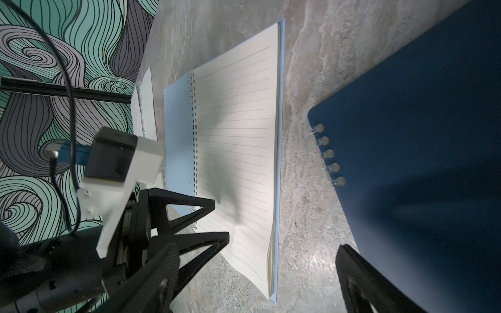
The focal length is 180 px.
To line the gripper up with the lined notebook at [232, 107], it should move 2.8 cm left and 4.0 cm up.
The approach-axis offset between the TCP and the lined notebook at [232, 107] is 15.7 cm.
